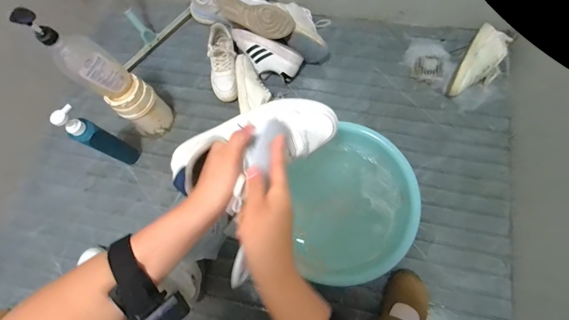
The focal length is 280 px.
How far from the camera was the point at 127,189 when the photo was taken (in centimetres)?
84.3

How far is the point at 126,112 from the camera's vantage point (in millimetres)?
759

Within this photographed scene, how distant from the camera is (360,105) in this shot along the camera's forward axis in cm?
86.7

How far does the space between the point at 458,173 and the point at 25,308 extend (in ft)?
2.881

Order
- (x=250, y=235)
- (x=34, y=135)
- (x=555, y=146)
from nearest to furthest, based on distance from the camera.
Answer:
(x=250, y=235) < (x=555, y=146) < (x=34, y=135)

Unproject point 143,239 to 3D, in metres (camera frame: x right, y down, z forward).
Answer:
(-0.149, 0.084, 0.297)

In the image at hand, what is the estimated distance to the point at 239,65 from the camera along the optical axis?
832 mm

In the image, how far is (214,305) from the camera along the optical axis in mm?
744

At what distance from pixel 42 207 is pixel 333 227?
0.876 meters

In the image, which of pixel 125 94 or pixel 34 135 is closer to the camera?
pixel 125 94

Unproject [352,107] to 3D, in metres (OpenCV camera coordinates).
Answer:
(0.209, -0.163, 0.866)

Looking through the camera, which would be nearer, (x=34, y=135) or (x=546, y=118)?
(x=546, y=118)

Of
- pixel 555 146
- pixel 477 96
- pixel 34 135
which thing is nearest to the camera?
pixel 555 146

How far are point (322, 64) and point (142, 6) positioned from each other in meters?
0.699

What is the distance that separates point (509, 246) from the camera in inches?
27.62

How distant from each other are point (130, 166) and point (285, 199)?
0.734 m

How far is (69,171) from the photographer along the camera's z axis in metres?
0.862

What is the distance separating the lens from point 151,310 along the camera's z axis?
0.304 m

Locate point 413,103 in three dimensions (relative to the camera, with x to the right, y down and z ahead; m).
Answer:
(0.390, -0.170, 0.848)

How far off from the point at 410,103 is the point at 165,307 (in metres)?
0.816

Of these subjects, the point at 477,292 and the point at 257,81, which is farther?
the point at 257,81

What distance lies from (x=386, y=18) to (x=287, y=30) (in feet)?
1.094

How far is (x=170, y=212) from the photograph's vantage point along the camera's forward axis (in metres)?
0.312
